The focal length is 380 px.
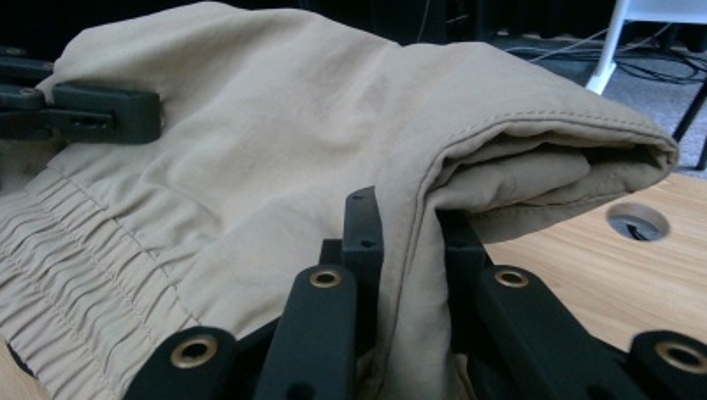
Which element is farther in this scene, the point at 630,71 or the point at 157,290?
the point at 630,71

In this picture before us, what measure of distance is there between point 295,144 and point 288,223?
3.8 centimetres

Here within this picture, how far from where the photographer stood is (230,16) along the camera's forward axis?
170 mm

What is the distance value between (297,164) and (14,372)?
381mm

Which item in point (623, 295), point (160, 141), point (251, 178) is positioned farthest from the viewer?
point (623, 295)

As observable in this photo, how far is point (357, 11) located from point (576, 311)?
1.459 metres

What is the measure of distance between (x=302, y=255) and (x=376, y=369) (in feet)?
0.148

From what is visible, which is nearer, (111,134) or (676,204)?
(111,134)

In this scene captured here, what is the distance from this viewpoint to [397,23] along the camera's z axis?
56.82 inches

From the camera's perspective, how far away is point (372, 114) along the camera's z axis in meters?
0.142

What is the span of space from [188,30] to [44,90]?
2.69 inches

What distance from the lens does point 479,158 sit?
0.275 ft

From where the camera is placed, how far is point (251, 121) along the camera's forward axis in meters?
0.158

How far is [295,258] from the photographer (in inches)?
4.45

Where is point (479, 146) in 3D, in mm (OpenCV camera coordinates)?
(26, -11, 78)

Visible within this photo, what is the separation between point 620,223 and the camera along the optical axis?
356 millimetres

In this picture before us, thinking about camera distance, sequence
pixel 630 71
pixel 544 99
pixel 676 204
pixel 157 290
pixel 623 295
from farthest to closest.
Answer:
pixel 630 71
pixel 676 204
pixel 623 295
pixel 157 290
pixel 544 99

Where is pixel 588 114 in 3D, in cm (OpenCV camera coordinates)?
(5.0, -1.8, 7.9)

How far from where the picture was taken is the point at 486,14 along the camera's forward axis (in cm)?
150.5

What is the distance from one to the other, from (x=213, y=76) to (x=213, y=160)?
0.042 m

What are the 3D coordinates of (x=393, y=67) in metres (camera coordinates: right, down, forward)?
(0.016, -0.053, 0.152)

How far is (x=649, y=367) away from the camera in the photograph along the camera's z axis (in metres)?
0.052
